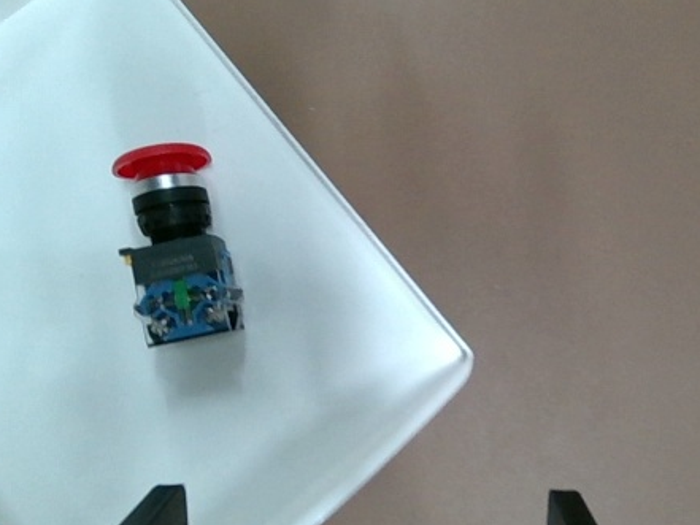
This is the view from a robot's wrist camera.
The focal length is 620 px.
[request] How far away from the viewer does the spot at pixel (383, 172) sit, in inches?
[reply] 16.7 inches.
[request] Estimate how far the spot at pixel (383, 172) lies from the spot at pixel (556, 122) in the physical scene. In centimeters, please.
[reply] 12.6 centimeters.
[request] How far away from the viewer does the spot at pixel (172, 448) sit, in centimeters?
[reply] 27.1 centimeters.
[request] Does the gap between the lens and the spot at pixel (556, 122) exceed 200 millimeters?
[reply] Yes.
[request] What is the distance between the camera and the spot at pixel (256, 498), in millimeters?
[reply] 262 millimeters.
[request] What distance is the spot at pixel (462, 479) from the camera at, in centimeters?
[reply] 39.3 centimeters.
